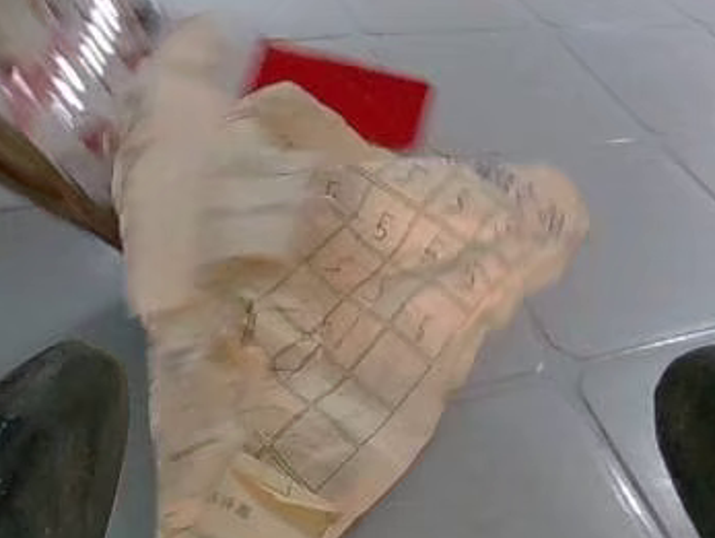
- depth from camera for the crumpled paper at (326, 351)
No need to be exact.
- 184 millimeters
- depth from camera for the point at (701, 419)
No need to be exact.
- 93 millimeters
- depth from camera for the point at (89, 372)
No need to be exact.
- 92 millimeters
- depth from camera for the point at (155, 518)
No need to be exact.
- 154 millimeters
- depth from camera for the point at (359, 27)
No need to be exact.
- 409 millimeters
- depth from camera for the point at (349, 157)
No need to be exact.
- 204 millimeters
